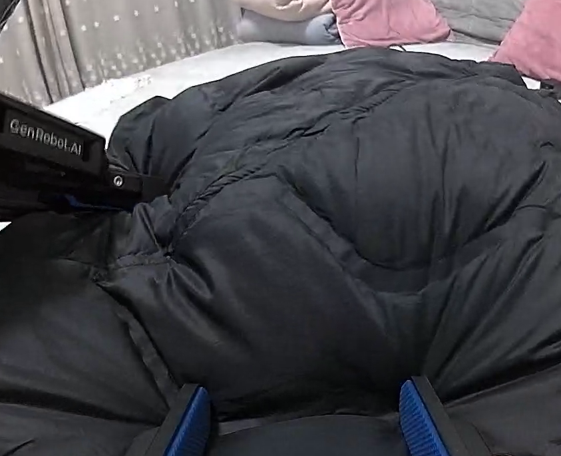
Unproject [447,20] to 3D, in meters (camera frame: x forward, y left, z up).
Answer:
(1.231, -0.559, 0.748)

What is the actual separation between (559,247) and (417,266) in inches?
1.87

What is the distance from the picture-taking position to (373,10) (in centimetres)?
120.3

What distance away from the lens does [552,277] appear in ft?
0.342

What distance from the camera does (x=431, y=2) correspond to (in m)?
1.239

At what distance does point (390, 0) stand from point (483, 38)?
32.8 centimetres

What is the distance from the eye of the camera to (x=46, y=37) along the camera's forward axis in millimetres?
1742

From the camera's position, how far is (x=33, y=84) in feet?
5.903

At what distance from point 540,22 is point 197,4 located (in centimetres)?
186.5

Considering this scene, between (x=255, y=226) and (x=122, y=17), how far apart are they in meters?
2.305

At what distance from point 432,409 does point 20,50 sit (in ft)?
7.685

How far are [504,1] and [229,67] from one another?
2.878ft

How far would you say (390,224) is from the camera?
0.387 feet

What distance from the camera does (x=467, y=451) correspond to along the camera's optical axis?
71mm

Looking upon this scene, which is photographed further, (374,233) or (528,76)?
(528,76)

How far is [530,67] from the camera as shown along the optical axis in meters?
0.815

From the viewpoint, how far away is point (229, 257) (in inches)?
4.73

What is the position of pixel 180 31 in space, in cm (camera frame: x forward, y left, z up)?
(212.1, 57.8, 113.1)

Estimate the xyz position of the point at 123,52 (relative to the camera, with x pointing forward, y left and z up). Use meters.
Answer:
(2.009, 0.861, 0.980)
